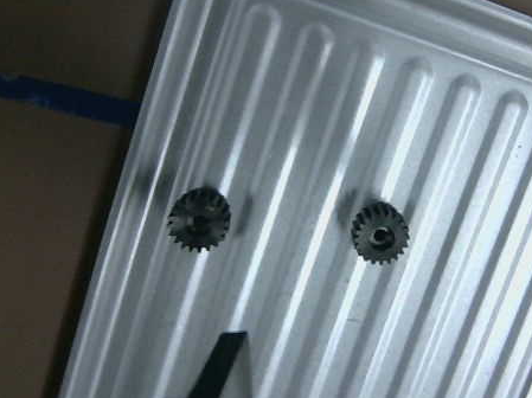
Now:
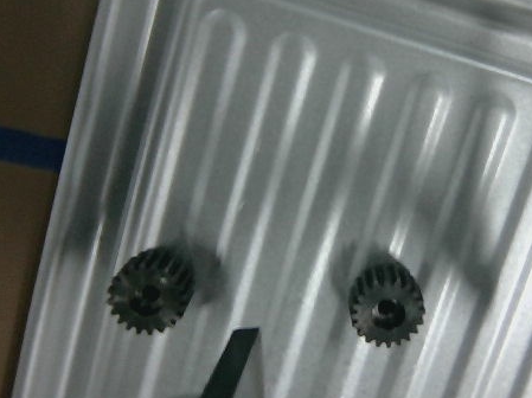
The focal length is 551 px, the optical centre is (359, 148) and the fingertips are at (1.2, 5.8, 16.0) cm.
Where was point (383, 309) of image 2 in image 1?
[377, 237]
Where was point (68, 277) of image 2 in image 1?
[132, 210]
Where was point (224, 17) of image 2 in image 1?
[264, 10]
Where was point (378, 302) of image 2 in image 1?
[374, 231]
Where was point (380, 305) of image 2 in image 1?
[375, 234]
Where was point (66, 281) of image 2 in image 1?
[131, 213]
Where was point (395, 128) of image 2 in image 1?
[390, 99]
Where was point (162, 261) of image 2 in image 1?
[210, 196]
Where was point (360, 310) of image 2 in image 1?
[361, 236]
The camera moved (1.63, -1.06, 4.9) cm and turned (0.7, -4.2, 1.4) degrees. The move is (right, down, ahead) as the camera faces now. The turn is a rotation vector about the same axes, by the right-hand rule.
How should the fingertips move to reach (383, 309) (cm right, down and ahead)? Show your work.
Same point in image 1: (377, 237)
Lens distortion: small
Without the rotation = (377, 237) rotated by (-0.7, 4.2, -1.4) degrees = (420, 243)
Disparity in y = 243 - 309 = -66 px
Pixels from centre = 243 - 148 = 95 px
Depth = (focal length · move down - pixels from centre · move ahead) / disparity = (551 · (-1.06) - 95 · 4.9) / (-66) = (-584.06 - 465.5) / (-66) = -1049.56 / (-66) = 15.9 cm
Right of the camera = (x - centre x) · depth / focal length = (383 - 359) · 15.9 / 551 = 0.7 cm
Down from the camera = (y - centre y) · depth / focal length = (309 - 148) · 15.9 / 551 = 4.6 cm
Offset = (right, down, depth) - fingertips = (0.7, 4.6, 15.9) - (1.2, 5.8, 16.0) = (-0.5, -1.2, -0.1) cm
Between the fingers? maybe
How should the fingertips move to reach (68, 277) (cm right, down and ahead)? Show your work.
Same point in image 1: (132, 210)
Lens distortion: small
Without the rotation = (132, 210) rotated by (-0.7, 4.2, -1.4) degrees = (179, 220)
Disparity in x = 179 - 68 = 111 px
Pixels from centre = 179 - 359 = -180 px
Depth = (focal length · move right - pixels from centre · move ahead) / disparity = (551 · 1.63 - (-180) · 4.9) / 111 = (898.13 - (-882)) / 111 = 1780.13 / 111 = 16.0 cm
Right of the camera = (x - centre x) · depth / focal length = (68 - 359) · 16.0 / 551 = -8.5 cm
Down from the camera = (y - centre y) · depth / focal length = (277 - 148) · 16.0 / 551 = 3.7 cm
Offset = (right, down, depth) - fingertips = (-8.5, 3.7, 16.0) - (1.2, 5.8, 16.0) = (-9.7, -2.1, 0.0) cm
Between the fingers? no
